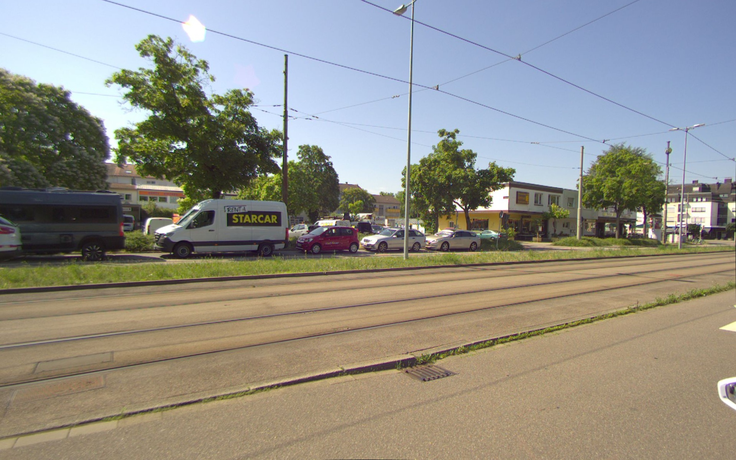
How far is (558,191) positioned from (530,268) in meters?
43.6

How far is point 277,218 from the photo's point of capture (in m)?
18.7

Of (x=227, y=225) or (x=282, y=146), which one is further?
(x=282, y=146)

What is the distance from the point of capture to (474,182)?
30.4 metres

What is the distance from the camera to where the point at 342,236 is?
2133cm

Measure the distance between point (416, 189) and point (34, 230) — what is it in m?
30.5

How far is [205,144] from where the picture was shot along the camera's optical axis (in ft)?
59.5

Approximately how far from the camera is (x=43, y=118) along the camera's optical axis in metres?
31.9

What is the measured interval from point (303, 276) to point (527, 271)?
7.37 metres

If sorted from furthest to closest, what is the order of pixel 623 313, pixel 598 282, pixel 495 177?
pixel 495 177, pixel 598 282, pixel 623 313

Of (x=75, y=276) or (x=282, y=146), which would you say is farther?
(x=282, y=146)

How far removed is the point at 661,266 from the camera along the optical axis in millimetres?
15513

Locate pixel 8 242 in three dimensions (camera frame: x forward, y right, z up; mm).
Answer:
(9997, -9607, -245)

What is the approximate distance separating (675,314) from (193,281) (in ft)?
33.1

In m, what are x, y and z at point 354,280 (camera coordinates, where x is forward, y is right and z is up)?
(9.93, -0.44, -1.21)

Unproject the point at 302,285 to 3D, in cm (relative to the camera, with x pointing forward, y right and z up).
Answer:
(896, -163, -119)

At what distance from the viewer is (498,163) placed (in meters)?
32.1

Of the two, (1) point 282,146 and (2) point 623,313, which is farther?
(1) point 282,146

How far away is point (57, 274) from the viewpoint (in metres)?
8.35

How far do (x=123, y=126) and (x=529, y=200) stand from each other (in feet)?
143

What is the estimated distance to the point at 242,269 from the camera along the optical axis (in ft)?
33.6

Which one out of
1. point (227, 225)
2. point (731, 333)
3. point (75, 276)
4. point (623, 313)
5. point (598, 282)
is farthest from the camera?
point (227, 225)

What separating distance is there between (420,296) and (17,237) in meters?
10.6
